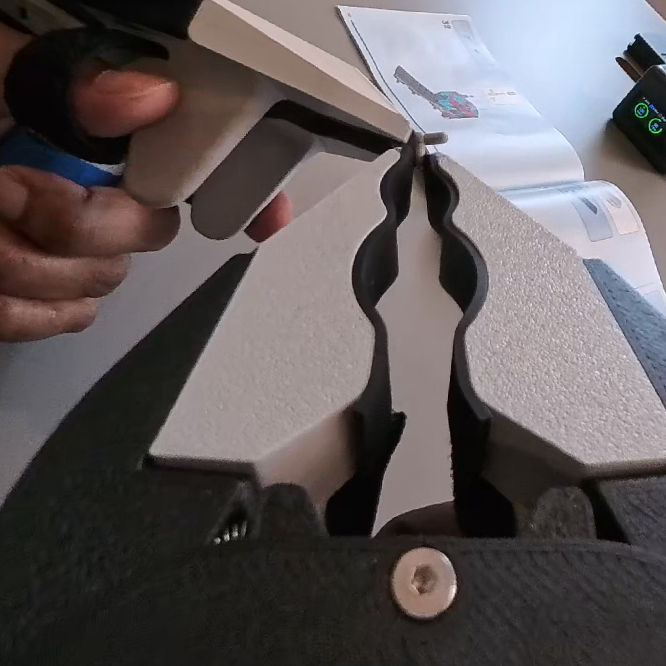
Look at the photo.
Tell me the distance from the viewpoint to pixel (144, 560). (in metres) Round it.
0.07 m
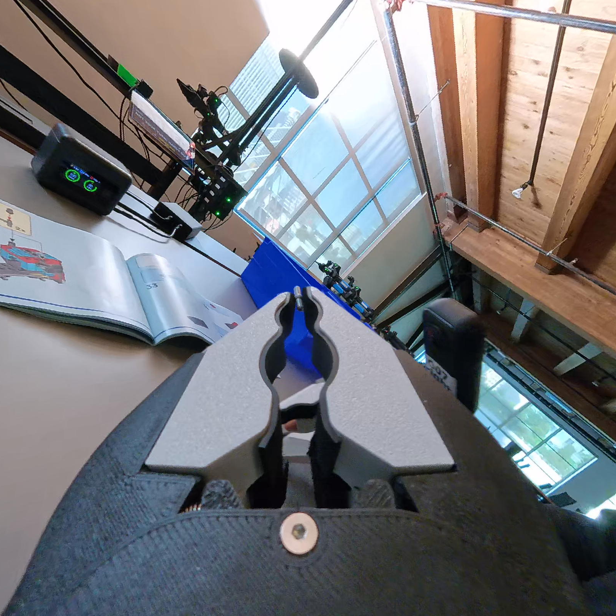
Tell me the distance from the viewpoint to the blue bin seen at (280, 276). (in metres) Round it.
0.56 m
